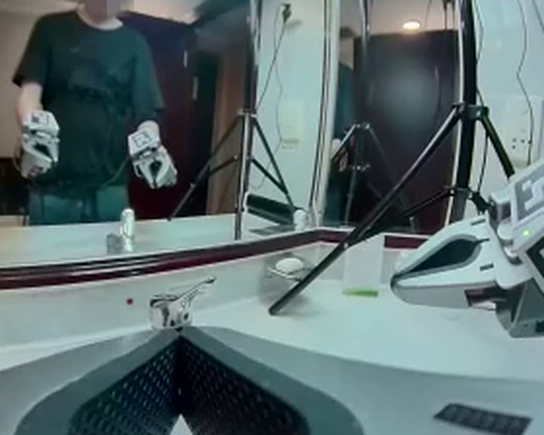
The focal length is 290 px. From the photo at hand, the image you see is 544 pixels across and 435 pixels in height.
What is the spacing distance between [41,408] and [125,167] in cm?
105.5

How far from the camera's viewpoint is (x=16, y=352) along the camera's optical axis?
292mm

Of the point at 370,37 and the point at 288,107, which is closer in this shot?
the point at 370,37

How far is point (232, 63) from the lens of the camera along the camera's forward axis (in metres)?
1.970

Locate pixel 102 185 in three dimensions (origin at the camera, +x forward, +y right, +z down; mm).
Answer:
(907, -591, -106)

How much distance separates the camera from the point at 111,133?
86.9cm

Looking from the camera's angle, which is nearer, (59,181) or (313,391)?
(313,391)

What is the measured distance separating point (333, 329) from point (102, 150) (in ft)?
2.835

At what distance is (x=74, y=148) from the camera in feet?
2.593

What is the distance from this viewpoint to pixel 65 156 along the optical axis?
777 mm

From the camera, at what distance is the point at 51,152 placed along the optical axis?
21.96 inches

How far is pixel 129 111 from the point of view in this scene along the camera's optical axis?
0.913 meters

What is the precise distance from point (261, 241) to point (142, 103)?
69.9 centimetres

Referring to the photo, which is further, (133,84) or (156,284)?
(133,84)

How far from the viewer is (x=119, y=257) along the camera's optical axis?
0.391 meters

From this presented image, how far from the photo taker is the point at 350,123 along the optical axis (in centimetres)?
97.7

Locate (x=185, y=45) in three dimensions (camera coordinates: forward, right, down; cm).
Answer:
(180.6, -55.7, -122.9)

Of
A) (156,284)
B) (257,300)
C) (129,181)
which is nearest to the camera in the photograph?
(156,284)

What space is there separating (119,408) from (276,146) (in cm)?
111.7

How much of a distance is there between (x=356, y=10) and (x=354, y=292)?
0.888 metres

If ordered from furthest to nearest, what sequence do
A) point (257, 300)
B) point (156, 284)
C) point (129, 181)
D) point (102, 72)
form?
point (129, 181), point (102, 72), point (257, 300), point (156, 284)

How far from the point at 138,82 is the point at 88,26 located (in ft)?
0.887

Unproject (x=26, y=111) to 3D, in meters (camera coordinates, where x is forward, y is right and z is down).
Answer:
(0.629, -0.715, -0.312)
